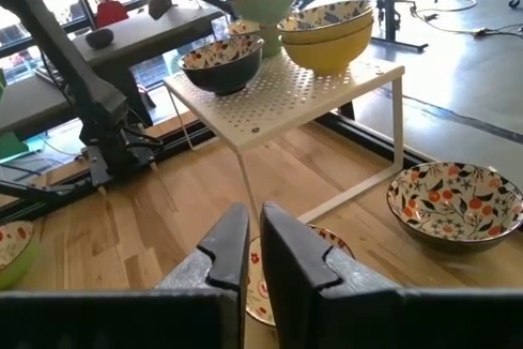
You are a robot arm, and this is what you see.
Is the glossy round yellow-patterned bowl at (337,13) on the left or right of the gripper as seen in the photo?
Hmm, right.
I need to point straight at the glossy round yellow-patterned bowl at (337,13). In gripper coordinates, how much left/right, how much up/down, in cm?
The gripper should go 13.7 centimeters to the right and 7.2 centimeters up.
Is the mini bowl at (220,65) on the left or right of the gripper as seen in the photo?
Hmm, left.
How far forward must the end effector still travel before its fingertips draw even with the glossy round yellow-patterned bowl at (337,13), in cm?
39.2 centimeters ahead.
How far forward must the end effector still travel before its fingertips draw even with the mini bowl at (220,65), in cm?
That'd be 34.7 centimeters.
